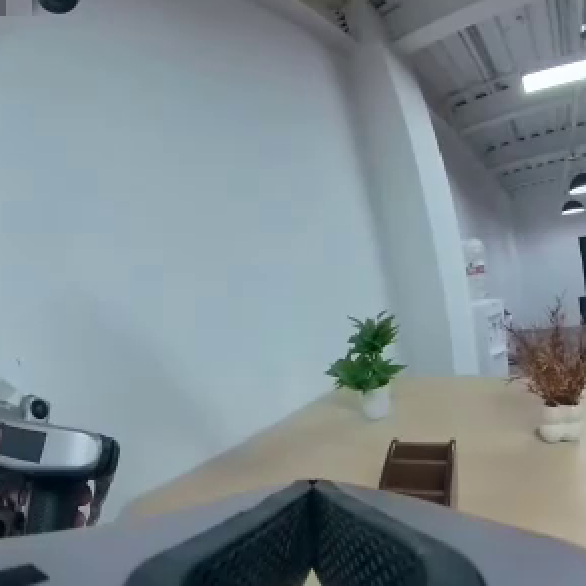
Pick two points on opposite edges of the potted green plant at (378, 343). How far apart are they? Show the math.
Actual size ~ 21.7 cm
Edges: (357, 393), (391, 315)
Apparent size = sqrt((391 - 357)**2 + (393 - 315)**2) = 85 px
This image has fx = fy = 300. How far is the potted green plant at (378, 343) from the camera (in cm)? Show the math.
Depth = focal length * actual size / apparent size = 300 * 21.7 / 85 = 76.6 cm
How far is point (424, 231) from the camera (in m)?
1.377
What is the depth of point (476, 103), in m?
2.378
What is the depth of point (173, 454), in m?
0.683
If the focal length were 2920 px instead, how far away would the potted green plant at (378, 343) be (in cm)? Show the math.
Depth = focal length * actual size / apparent size = 2920 * 21.7 / 85 = 745.5 cm
